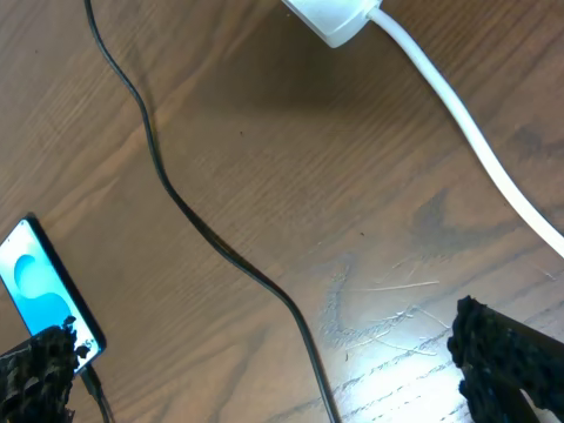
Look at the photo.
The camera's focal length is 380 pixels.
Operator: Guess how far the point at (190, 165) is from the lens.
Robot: Roughly 30.9 centimetres from the viewpoint.
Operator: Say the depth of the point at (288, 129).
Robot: Estimated at 28.4 centimetres.
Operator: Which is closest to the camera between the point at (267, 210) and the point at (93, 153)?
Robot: The point at (267, 210) is closer.
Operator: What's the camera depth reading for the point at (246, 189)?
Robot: It's 29.5 centimetres away.
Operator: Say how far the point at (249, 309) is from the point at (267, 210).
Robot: Somewhere around 7.8 centimetres.
